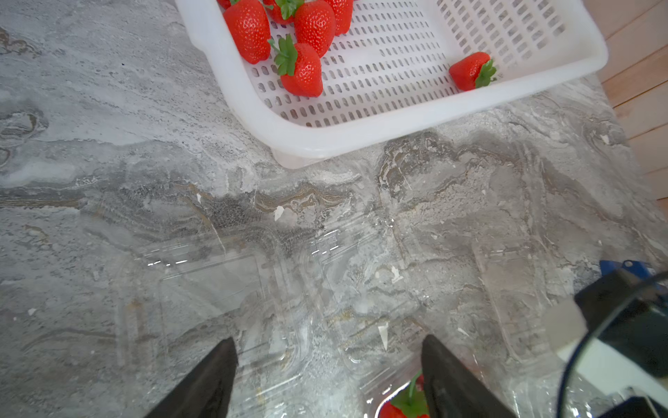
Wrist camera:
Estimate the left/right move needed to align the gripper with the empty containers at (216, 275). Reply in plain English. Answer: Roughly 3.2 inches to the left for the empty containers at (216, 275).
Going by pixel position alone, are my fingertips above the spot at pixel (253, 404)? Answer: Yes.
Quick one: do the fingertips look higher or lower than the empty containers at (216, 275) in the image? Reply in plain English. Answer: In the image, the fingertips appear lower than the empty containers at (216, 275).
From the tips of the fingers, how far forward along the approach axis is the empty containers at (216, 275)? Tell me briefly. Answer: The empty containers at (216, 275): 2.8 inches.
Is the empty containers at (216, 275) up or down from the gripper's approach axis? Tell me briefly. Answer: Move down.
